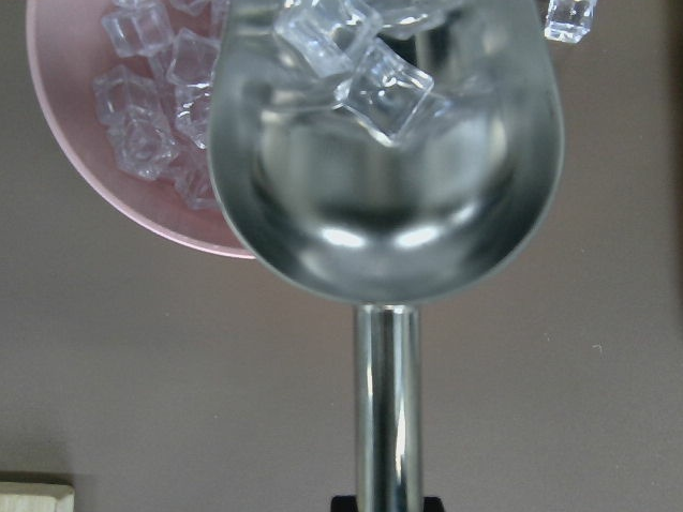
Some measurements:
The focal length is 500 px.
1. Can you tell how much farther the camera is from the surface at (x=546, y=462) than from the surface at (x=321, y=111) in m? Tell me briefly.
0.132 m, approximately.
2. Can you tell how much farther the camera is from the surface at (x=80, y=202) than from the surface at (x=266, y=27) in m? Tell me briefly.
0.152 m, approximately.
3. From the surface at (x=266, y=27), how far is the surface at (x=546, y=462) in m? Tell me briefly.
~0.256 m
